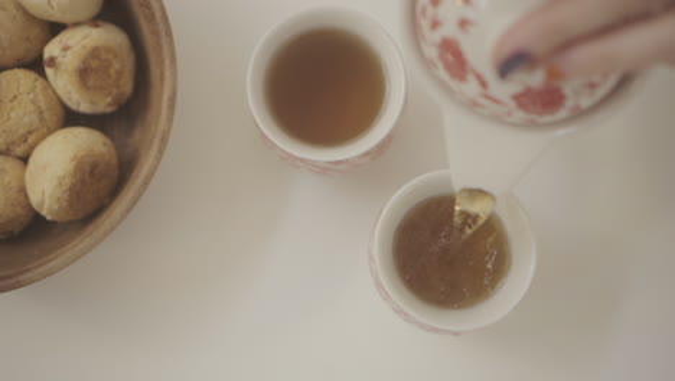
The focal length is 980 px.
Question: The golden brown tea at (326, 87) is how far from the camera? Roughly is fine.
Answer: Approximately 46 centimetres.

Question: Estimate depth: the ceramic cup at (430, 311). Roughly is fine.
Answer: Approximately 42 centimetres.

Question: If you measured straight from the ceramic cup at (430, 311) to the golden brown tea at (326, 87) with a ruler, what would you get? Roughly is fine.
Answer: Approximately 12 centimetres.

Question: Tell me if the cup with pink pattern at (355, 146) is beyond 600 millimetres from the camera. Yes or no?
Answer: No.

